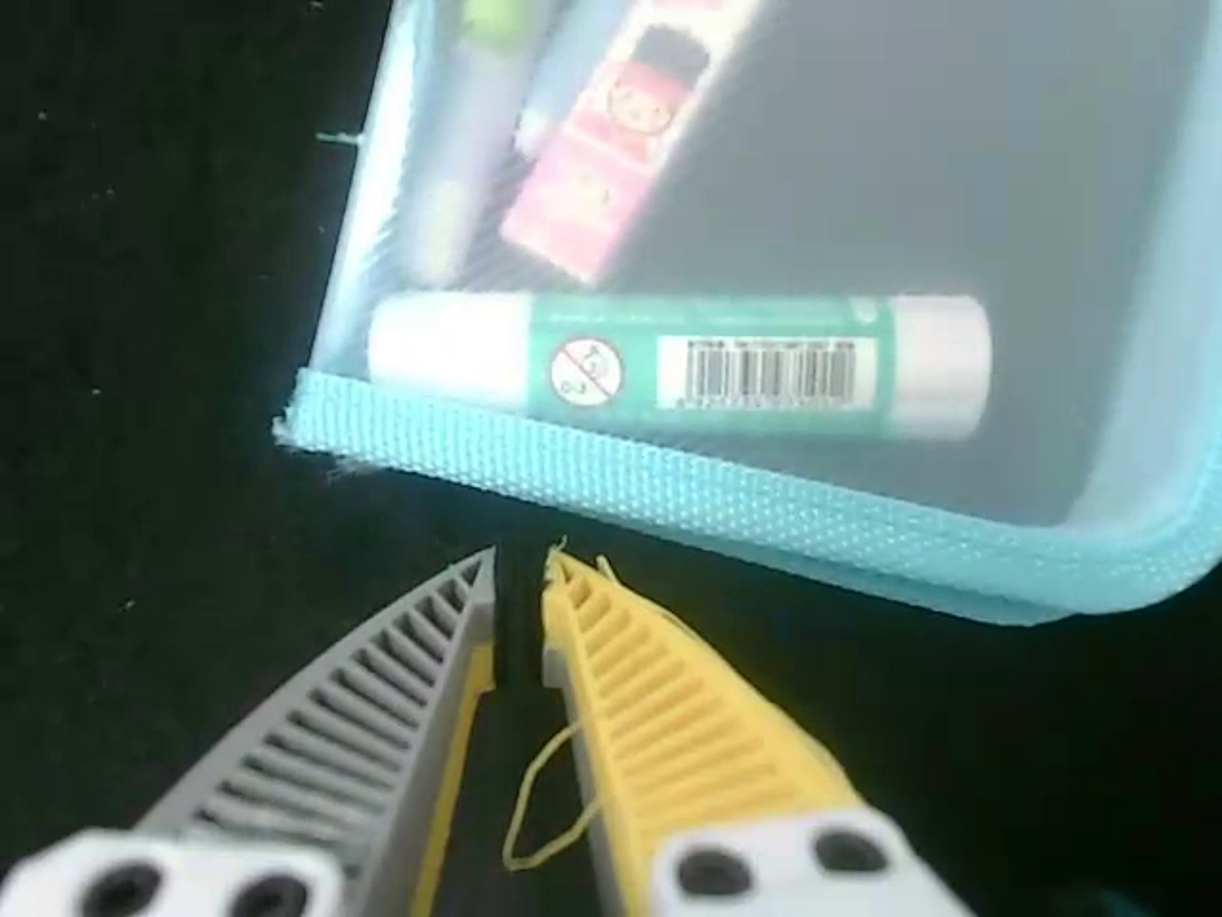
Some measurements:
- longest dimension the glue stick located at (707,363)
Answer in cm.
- Maybe 8.8 cm.
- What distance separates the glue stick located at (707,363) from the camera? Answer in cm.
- Estimated at 12.3 cm.
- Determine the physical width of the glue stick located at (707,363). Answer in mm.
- 20 mm wide.
